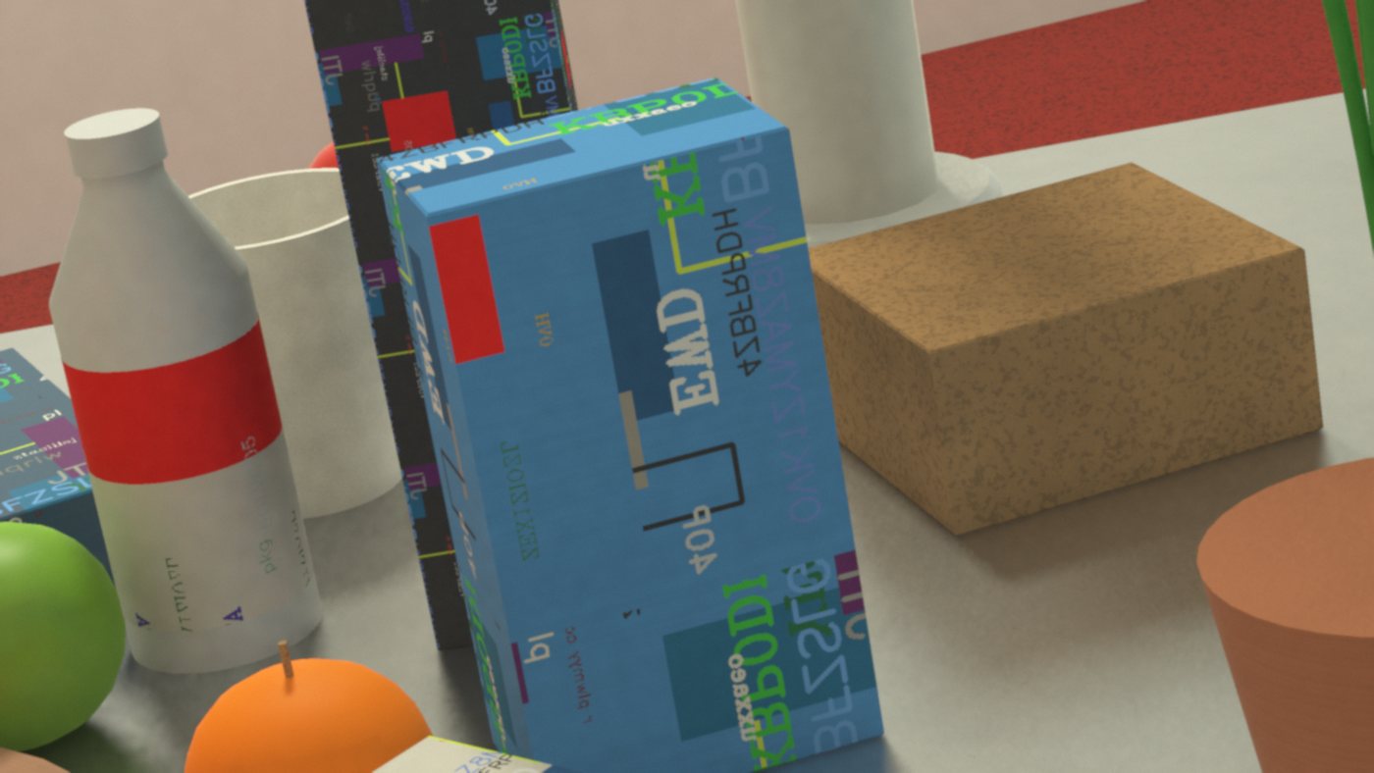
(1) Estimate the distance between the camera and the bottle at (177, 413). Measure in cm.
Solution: 109.1 centimetres.
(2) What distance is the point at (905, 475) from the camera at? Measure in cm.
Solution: 115.9 centimetres.
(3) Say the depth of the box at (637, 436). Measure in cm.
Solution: 95.1 centimetres.
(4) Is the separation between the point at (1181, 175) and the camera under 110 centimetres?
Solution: No.
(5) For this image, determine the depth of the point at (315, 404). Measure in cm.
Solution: 121.5 centimetres.
